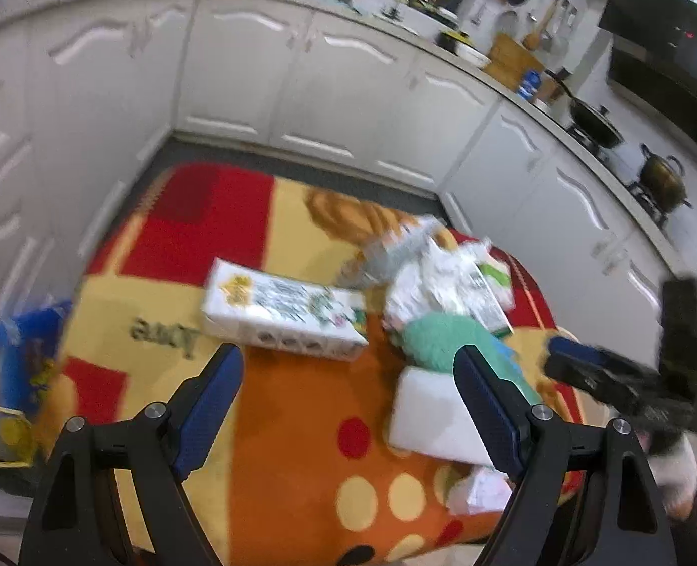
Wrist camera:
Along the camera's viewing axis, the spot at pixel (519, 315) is 38.0 cm out.
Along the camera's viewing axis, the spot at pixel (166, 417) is 6.7 cm out.
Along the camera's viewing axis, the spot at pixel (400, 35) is 90.1 cm out.
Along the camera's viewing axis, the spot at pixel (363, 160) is 139.8 cm out.
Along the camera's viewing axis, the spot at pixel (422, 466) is 20.8 cm out.
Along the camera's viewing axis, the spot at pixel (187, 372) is 19.1 cm out.
